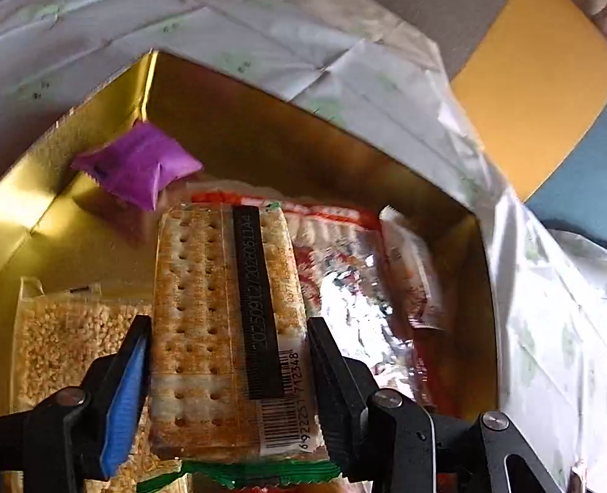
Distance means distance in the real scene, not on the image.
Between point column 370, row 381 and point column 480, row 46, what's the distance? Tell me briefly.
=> 977 millimeters
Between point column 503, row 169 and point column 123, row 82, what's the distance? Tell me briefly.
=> Close to 985 millimeters.
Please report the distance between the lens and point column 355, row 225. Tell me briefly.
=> I'd say 253 millimeters.
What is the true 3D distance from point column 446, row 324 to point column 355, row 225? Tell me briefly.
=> Looks like 94 millimeters.
